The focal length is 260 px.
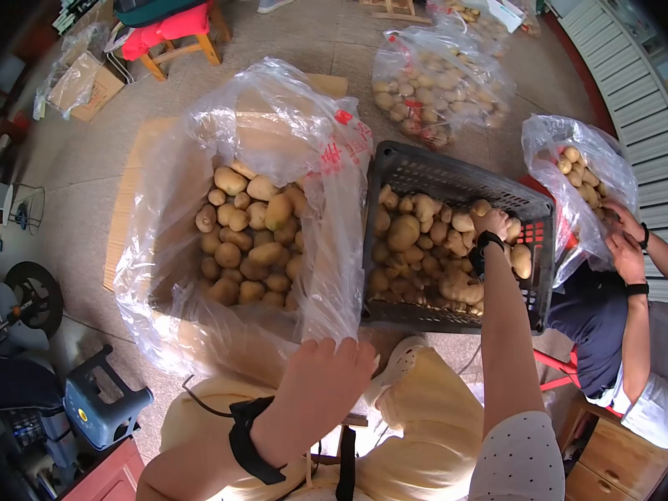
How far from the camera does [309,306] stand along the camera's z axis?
1.246 ft

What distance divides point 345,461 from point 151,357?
440mm

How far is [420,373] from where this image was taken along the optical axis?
0.495m

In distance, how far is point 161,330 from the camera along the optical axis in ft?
1.224

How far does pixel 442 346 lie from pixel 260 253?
0.607 m

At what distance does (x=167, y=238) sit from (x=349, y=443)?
1.826 ft

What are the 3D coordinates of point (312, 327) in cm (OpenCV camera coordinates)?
(-3.2, 11.5, 37.5)

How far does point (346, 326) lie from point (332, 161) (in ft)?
0.815

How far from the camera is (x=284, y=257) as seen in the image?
1.769ft

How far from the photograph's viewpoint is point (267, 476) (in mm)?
151

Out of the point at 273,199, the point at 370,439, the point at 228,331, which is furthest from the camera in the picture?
the point at 370,439

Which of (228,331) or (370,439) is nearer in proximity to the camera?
(228,331)

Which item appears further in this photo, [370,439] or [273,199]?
[370,439]

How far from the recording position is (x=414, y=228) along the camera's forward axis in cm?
61.4

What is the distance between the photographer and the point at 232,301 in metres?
0.517

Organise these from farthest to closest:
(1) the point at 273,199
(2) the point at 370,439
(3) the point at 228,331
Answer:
(2) the point at 370,439, (1) the point at 273,199, (3) the point at 228,331

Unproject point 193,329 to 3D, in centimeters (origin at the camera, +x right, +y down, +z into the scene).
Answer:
(-23.1, 12.6, 36.0)

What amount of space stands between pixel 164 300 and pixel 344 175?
39.1cm

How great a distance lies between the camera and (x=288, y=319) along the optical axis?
1.292 feet

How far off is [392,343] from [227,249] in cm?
51.3

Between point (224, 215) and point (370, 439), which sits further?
point (370, 439)

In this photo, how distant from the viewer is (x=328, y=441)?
26.95 inches

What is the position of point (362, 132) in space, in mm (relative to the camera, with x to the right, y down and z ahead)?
(43, -180, 361)
